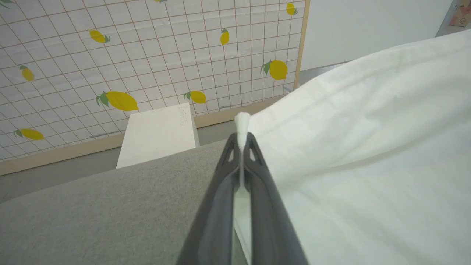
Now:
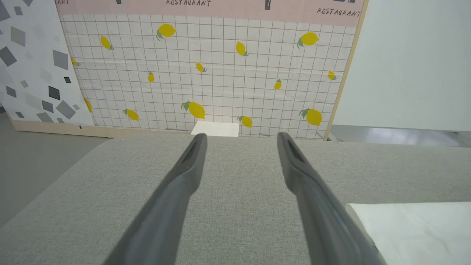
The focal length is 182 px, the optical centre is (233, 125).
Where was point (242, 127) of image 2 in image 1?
[194, 106]
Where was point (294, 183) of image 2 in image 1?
on the gripper
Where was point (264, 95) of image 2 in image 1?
[210, 56]
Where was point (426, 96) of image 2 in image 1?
[387, 16]
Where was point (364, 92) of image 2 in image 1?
[326, 25]
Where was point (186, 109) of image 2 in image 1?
[106, 103]
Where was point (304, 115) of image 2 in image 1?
[266, 71]
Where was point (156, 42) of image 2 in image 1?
[5, 13]
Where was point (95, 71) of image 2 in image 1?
out of view
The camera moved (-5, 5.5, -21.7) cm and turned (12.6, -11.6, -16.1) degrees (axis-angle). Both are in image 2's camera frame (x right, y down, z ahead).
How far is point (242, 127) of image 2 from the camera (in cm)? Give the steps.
Match in image 1: (194, 106)
Lens distortion: small
Without the rotation = (194, 106) rotated by (-12.6, 11.6, 16.1) degrees = (232, 141)
Disparity in y = 141 - 127 = 14 px
Pixels from centre = 141 - 125 = 16 px
Depth = (focal length × move down - pixels from centre × move ahead) / disparity = (182 × 5.5 - 16 × (-21.7)) / 14 = (1001 - (-347.2)) / 14 = 1348.2 / 14 = 96.3 cm
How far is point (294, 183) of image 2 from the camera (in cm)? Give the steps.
Match in image 1: it moves with the camera, so can't triangulate
Estimated depth ≈ 8.4 cm
